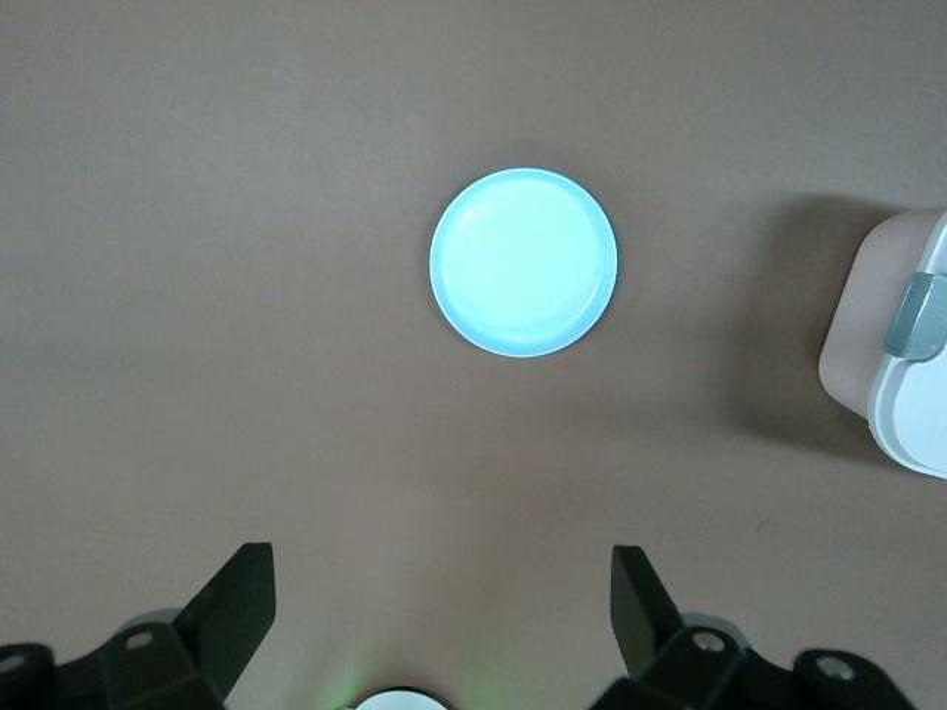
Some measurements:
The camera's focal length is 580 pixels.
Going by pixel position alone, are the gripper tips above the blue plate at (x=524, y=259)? No.
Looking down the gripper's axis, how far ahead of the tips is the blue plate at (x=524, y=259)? 0.427 meters.
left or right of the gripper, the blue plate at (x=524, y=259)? Right.
